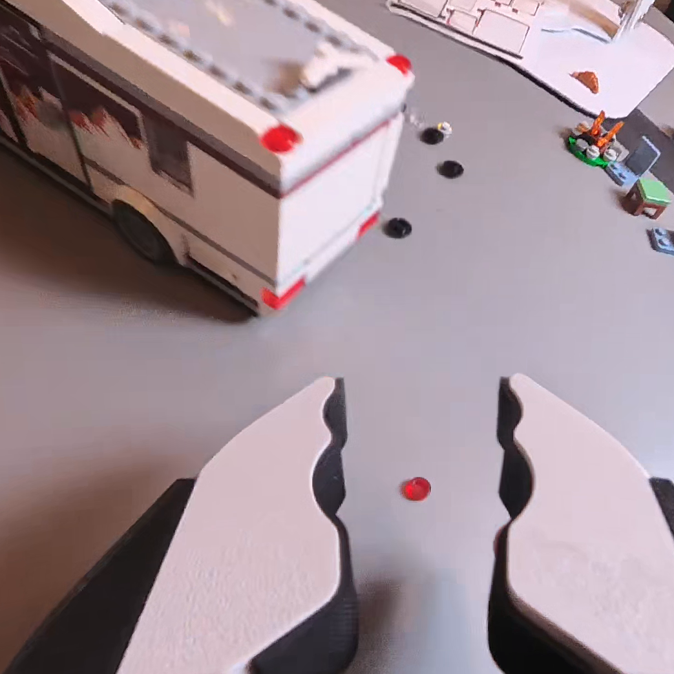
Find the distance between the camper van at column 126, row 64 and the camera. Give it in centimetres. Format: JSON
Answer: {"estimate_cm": 15.8}
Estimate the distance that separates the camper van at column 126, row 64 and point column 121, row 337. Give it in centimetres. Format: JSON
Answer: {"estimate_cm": 8.1}
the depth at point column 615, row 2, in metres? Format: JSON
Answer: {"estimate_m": 0.448}
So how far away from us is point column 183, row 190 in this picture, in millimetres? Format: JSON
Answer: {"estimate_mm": 175}
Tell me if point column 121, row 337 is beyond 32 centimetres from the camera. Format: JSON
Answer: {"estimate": false}
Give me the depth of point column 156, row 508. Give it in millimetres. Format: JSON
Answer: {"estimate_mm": 89}
